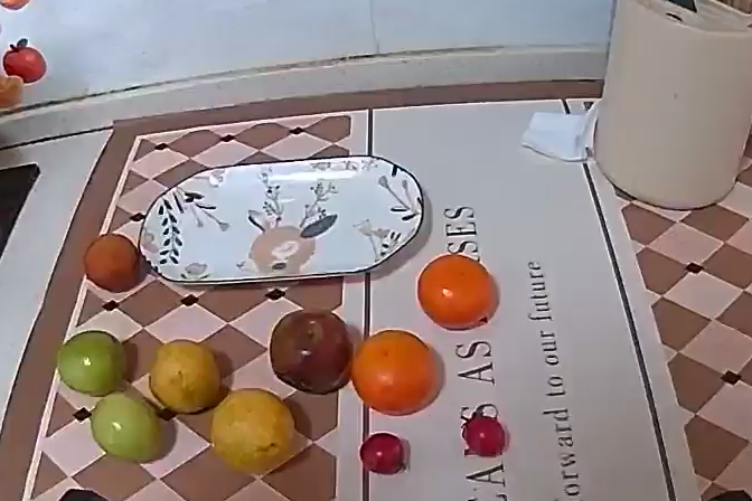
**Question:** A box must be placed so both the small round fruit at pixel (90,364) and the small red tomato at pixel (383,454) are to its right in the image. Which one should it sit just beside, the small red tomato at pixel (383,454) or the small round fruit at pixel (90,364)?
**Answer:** the small round fruit

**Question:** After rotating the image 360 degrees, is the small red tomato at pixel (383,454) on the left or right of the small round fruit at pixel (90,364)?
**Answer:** right

